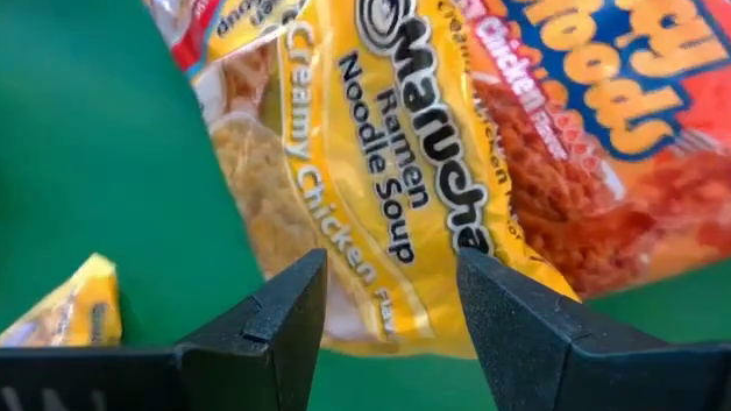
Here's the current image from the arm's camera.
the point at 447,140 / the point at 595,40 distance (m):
0.058
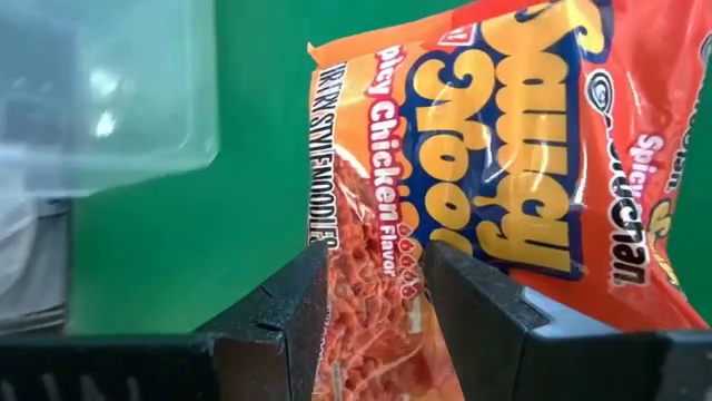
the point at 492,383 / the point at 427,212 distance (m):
0.047
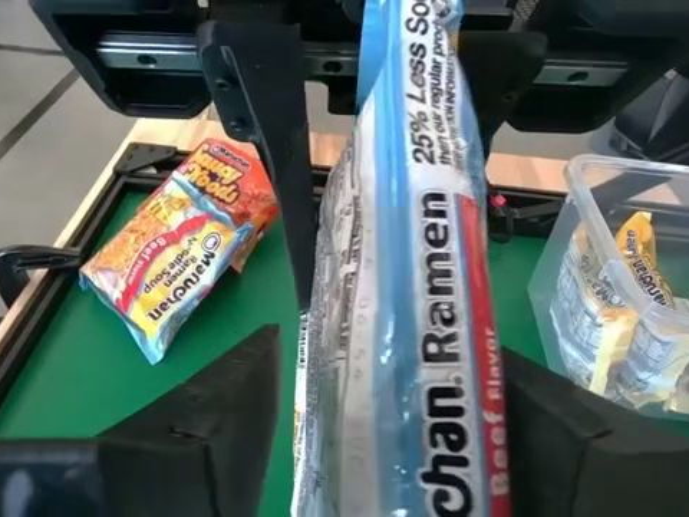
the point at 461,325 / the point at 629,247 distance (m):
0.402
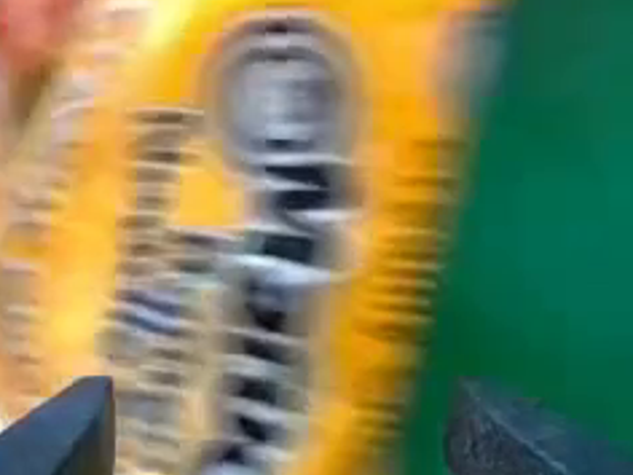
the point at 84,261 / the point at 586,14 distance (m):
0.091
